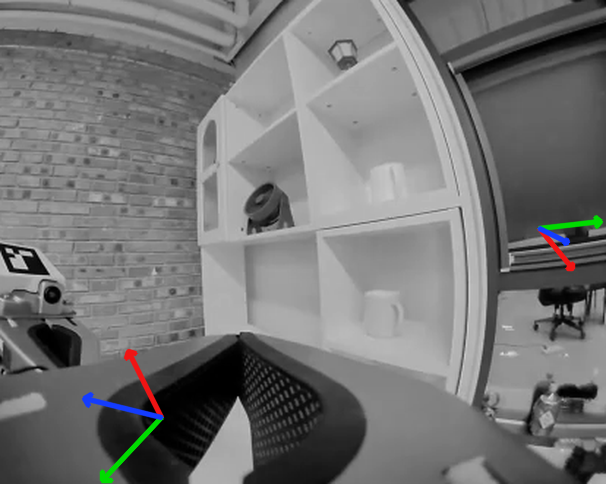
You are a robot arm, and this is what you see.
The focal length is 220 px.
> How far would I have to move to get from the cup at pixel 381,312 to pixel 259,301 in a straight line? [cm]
75 cm
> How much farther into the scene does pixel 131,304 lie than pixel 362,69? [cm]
41 cm
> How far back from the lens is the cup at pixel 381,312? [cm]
49 cm
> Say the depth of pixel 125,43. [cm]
76 cm
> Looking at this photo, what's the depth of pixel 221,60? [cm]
128 cm
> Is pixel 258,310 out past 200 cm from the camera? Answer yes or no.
no
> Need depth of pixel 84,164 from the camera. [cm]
67 cm
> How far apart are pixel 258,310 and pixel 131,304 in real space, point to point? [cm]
65 cm
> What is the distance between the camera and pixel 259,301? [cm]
112 cm
